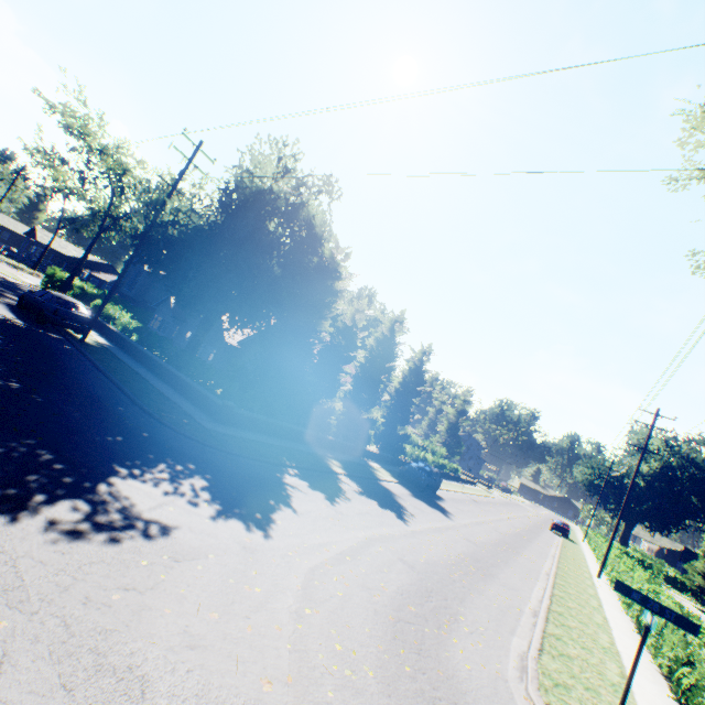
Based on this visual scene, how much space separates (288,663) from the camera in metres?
4.34

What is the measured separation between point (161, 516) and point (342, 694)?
3936 mm

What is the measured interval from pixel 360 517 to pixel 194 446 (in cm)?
573

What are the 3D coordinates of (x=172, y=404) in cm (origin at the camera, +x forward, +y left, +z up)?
(1376, 703, -204)

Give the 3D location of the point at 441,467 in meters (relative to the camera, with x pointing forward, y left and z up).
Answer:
(41.41, -10.42, -13.52)

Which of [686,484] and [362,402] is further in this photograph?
[686,484]

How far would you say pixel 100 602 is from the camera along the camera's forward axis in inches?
156

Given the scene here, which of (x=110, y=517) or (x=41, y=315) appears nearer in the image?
(x=110, y=517)

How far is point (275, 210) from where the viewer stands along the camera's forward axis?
18.7 meters

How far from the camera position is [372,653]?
208 inches

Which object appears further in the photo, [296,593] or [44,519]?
[296,593]

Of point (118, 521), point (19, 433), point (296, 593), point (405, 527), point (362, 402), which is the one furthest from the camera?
point (362, 402)

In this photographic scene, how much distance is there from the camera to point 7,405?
7.38 m

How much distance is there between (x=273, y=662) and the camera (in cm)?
426

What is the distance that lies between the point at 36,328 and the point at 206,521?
15.4m

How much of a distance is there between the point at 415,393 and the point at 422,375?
178cm

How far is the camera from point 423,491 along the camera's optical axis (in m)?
23.2

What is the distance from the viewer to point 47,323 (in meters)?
18.5

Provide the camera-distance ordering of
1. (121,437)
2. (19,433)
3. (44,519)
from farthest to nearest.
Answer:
(121,437) → (19,433) → (44,519)

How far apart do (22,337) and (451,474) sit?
41267 mm

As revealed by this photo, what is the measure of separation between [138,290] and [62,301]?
1125 inches

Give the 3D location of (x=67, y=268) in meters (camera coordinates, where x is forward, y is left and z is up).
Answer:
(62.62, 50.59, 14.97)

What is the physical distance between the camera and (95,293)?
36688mm
